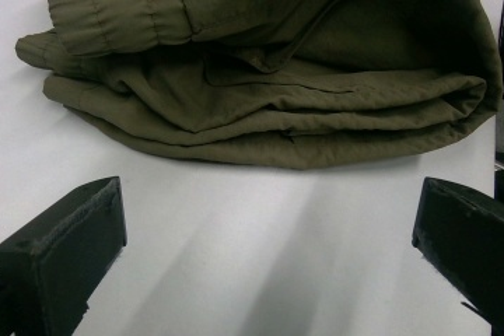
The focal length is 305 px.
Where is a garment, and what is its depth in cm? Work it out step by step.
Pixel: (275, 90)
Endpoints: (44, 84), (501, 84)
Size in pixels = 501 − 44 = 457 px
Real size ≈ 25.0 cm
Distance = focal length × real size / size in pixels = 305 × 25.0 / 457 = 16.7 cm
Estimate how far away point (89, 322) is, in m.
0.112
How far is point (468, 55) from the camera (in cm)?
17.1
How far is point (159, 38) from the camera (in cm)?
14.4
